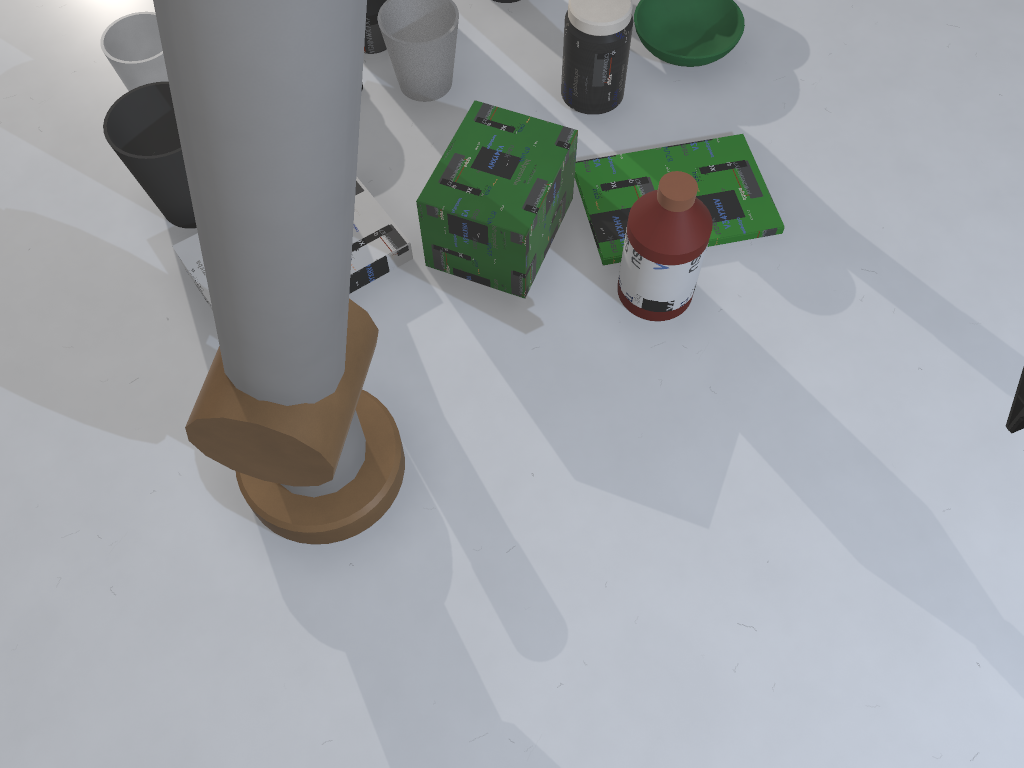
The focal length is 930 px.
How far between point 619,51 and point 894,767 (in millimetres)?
645

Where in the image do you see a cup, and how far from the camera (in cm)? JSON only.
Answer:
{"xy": [421, 60], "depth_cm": 89.5}

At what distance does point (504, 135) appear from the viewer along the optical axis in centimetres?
80.6

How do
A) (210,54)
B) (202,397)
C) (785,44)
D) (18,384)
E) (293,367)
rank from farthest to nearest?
(785,44)
(18,384)
(202,397)
(293,367)
(210,54)

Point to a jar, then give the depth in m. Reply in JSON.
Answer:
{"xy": [596, 54], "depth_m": 0.868}

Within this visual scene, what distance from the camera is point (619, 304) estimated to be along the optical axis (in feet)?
2.727

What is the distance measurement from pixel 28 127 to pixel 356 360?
55.9 centimetres

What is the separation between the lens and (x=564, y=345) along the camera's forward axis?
811 mm

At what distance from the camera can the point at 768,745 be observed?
2.137 ft

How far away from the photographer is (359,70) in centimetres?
36.6

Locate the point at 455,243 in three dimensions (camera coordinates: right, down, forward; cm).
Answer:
(-4.9, -12.2, 80.3)

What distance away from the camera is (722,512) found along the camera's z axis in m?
0.735

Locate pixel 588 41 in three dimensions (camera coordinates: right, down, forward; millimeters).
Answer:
(71, -317, 858)

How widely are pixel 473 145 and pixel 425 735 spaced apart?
47.8 centimetres

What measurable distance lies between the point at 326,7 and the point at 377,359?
1.662ft

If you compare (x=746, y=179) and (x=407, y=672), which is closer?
(x=407, y=672)

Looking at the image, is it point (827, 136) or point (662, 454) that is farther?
point (827, 136)

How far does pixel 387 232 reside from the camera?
2.763ft

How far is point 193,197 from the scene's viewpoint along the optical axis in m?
0.421
